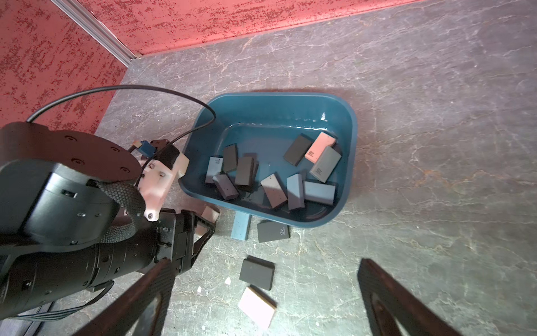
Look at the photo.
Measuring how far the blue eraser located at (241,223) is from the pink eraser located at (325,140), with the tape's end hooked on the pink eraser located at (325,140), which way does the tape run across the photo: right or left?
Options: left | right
left
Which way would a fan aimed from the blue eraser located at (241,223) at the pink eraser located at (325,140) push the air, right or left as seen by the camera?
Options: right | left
right
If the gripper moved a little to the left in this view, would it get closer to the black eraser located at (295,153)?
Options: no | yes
no
